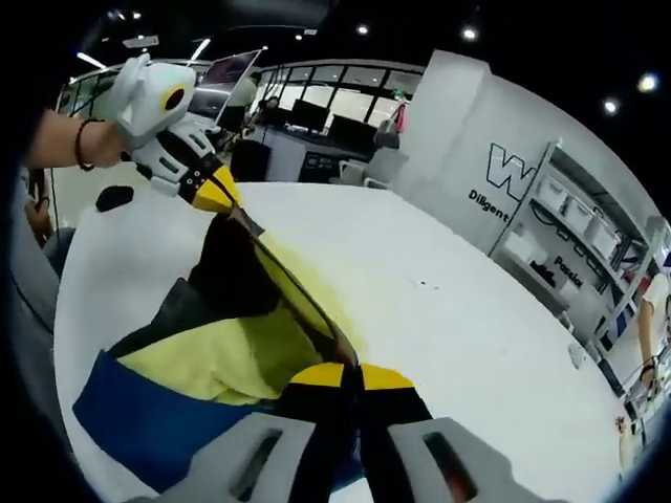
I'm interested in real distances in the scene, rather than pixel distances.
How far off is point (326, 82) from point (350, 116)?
1.20 meters

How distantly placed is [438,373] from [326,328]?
0.20m

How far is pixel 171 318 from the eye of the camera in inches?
5.11

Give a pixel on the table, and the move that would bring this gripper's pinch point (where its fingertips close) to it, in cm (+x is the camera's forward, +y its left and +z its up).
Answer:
(440, 314), offset (21.8, -14.5, -3.5)

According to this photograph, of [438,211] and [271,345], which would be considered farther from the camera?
[438,211]

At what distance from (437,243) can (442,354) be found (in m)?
0.45

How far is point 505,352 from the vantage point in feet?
1.04

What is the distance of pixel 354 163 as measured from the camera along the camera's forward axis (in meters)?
2.19

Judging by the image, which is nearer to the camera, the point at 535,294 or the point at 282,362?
the point at 282,362

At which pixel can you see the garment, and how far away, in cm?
(199, 368), 11.0 cm

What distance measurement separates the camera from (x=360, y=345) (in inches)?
9.42

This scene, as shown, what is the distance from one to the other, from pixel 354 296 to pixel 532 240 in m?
2.09

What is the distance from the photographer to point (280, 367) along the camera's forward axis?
0.542 ft

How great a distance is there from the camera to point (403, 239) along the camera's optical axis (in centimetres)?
56.0

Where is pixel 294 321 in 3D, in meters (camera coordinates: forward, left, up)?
(0.203, 0.052, -0.057)

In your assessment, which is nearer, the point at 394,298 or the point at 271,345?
the point at 271,345

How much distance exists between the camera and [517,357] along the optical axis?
0.32m

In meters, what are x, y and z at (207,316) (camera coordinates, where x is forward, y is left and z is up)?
(0.150, 0.115, -0.045)

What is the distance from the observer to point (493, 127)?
1737 mm
